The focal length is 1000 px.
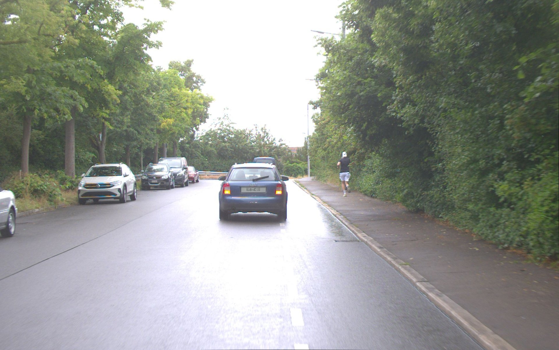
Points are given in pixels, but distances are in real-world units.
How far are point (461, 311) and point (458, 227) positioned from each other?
442 inches

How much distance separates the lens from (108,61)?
40.7 meters

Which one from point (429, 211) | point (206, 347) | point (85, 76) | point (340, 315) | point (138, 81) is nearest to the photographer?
point (206, 347)

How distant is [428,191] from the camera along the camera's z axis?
2389 centimetres

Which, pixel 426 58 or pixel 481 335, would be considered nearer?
pixel 481 335

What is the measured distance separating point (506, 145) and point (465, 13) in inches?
91.4

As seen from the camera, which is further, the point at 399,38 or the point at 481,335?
the point at 399,38

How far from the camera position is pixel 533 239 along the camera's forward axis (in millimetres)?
15423

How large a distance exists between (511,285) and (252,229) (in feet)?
35.5

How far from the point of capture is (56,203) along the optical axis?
3348cm

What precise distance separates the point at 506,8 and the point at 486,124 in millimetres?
2424

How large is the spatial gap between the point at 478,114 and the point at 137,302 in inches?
295

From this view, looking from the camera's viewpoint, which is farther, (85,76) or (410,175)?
(85,76)

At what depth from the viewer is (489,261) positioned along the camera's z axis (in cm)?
1427

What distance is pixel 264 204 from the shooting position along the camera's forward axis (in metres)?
24.1

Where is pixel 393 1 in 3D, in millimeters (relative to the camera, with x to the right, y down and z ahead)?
(2082, -3014, 17878)

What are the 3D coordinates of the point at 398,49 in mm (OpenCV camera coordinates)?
(2259, -2268, 18649)

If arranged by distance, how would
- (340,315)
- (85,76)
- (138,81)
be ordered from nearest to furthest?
(340,315) → (85,76) → (138,81)

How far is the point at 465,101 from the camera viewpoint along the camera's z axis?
56.2ft

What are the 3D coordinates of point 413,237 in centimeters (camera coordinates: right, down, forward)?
(258, 124, 1889)

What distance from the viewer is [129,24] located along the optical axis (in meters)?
43.9

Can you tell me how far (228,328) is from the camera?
9.16 m

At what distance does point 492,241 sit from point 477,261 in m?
2.74
